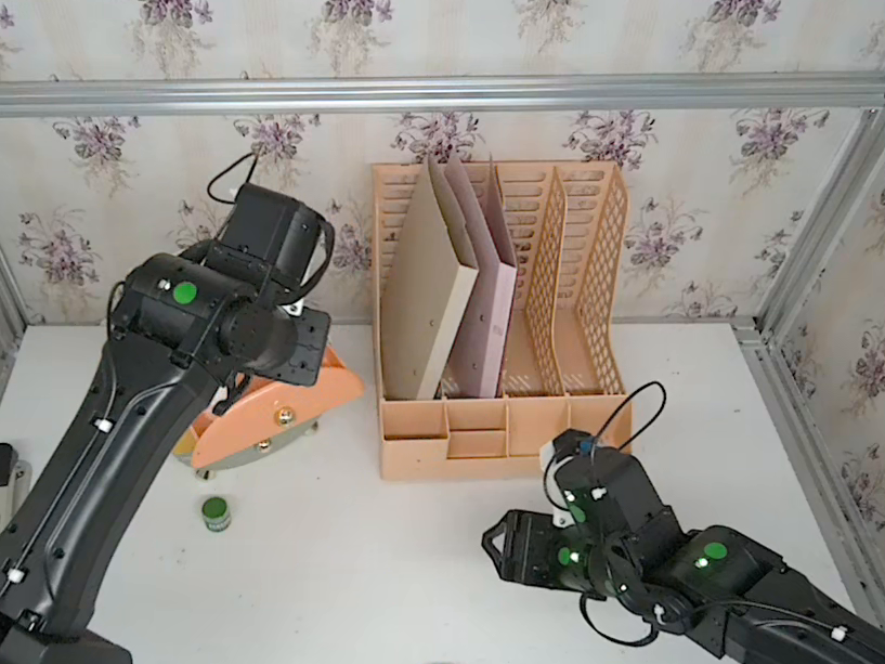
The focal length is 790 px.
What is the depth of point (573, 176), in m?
1.09
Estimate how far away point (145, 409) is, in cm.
47.2
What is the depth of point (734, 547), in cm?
56.9
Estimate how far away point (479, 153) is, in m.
1.05
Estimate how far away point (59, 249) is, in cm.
116.8
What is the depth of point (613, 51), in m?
0.96
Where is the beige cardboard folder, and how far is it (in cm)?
(416, 326), 105.0 cm
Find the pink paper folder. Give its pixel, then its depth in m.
(476, 368), 1.020 m
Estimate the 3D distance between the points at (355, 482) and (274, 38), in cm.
56.0
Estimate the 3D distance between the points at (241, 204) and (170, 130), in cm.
55.8
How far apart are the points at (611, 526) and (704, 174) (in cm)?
69.0
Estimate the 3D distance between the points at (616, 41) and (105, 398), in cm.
79.0
